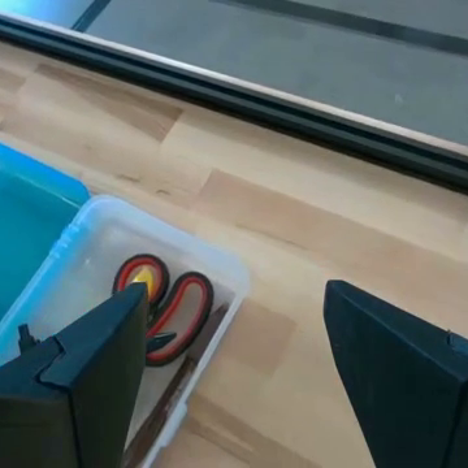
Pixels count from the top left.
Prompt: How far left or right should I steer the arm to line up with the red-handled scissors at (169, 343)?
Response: 0.036 m to the left

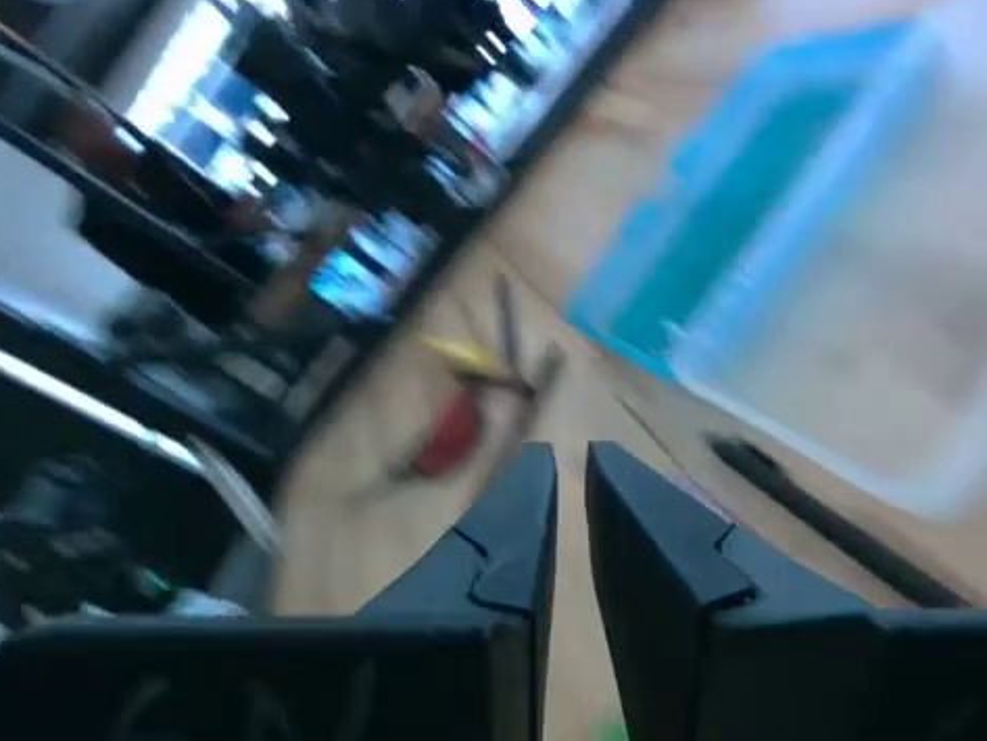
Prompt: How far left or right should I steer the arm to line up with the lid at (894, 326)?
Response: 0.138 m to the right

